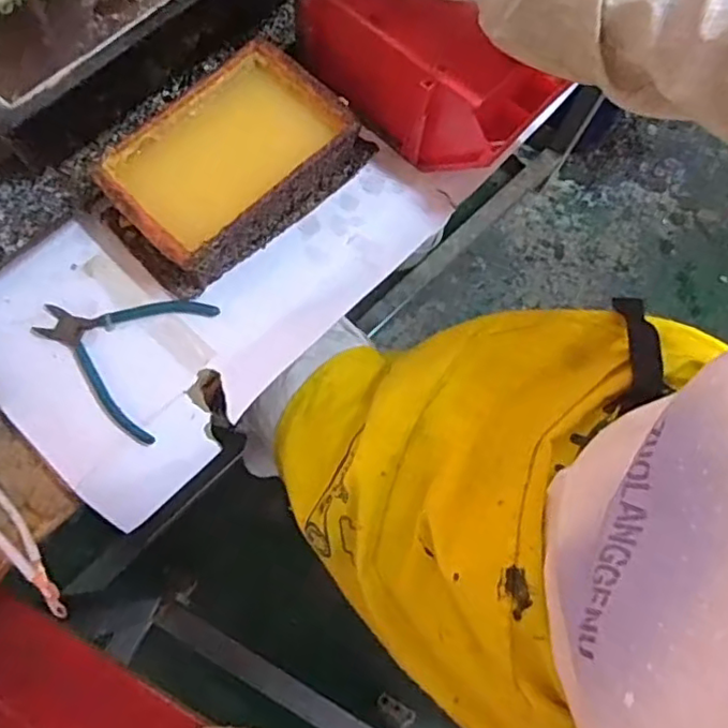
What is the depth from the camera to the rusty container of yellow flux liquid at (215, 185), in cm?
57.5
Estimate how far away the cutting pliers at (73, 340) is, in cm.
55.2
